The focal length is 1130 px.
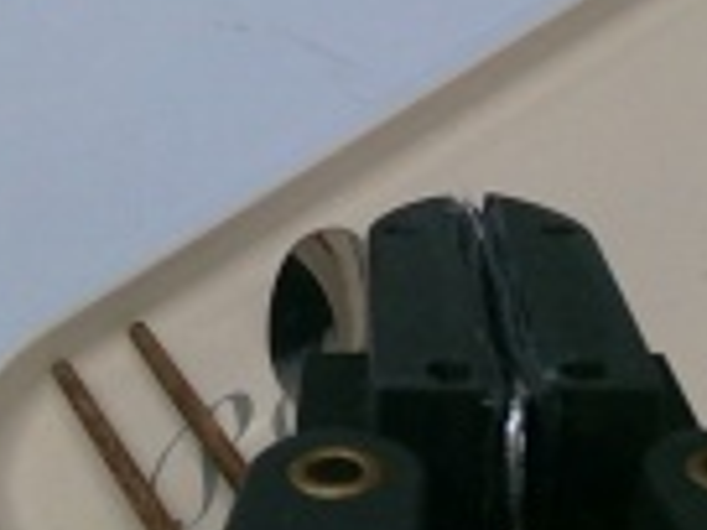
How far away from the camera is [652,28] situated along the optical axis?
0.953 feet

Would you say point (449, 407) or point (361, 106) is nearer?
point (449, 407)

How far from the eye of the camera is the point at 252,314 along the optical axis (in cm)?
24.8

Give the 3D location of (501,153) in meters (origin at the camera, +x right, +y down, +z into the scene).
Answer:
(0.036, -0.027, 0.270)

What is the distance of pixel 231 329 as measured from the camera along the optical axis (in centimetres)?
24.6

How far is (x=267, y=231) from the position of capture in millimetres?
262

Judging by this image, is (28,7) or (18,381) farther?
(28,7)

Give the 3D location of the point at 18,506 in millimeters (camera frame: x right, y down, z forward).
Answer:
(-67, 48, 225)

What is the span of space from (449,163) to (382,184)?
0.056ft

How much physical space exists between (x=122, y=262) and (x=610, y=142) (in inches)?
4.72

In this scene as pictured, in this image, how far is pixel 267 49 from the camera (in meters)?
0.32

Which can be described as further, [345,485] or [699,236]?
[699,236]

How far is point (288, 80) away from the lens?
31.1 centimetres

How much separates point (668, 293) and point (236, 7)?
17.2cm

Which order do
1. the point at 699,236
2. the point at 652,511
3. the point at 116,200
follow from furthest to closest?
the point at 116,200
the point at 699,236
the point at 652,511

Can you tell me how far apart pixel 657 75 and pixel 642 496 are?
0.22 metres

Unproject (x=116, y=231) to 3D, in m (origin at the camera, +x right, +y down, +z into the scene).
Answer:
(-0.059, -0.009, 0.281)

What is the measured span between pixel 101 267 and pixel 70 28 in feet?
0.37

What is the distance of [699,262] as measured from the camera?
23.4cm

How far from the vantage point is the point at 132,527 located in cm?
21.6

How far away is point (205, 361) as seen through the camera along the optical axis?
242 mm

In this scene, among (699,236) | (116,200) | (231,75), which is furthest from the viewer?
(231,75)

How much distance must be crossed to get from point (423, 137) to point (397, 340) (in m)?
0.20
